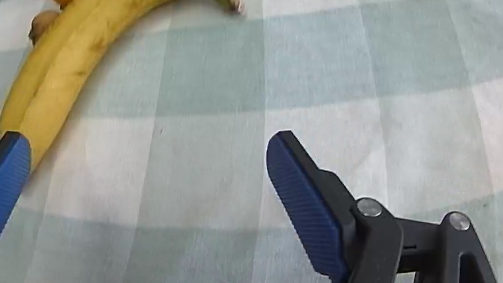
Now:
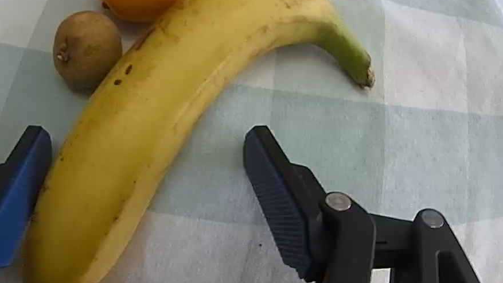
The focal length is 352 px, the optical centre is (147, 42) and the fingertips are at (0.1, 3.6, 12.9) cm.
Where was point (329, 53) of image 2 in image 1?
out of view
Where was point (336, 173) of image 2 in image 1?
[220, 75]
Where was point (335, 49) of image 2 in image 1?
out of view
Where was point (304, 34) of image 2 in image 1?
out of view
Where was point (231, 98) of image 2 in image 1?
[138, 42]
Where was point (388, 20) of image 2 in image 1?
out of view
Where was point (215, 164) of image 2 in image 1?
[127, 82]
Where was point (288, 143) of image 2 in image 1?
[179, 61]
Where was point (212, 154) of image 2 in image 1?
[125, 76]
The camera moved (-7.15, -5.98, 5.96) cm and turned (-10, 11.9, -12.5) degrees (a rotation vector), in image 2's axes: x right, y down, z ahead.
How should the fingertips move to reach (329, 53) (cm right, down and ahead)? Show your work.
In image 1: out of view, so can't triangulate
Depth ≈ 12.7 cm
Right of the camera ≈ 7.3 cm
Down from the camera ≈ 0.5 cm
Offset = (right, down, depth) - fingertips = (7.3, 0.5, 12.7) - (0.1, 3.6, 12.9) = (7.2, -3.1, -0.2) cm
Between the fingers? no
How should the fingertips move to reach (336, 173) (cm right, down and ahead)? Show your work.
In image 1: (220, 75)
Lens distortion: too large to triangulate
Depth ≈ 11.1 cm
Right of the camera ≈ 7.1 cm
Down from the camera ≈ 4.9 cm
Offset = (right, down, depth) - fingertips = (7.1, 4.9, 11.1) - (0.1, 3.6, 12.9) = (7.0, 1.3, -1.8) cm
Between the fingers? no
